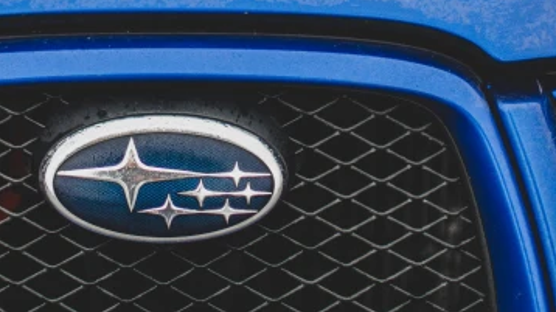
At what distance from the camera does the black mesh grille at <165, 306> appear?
40.2 inches
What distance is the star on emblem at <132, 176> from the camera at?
38.5 inches
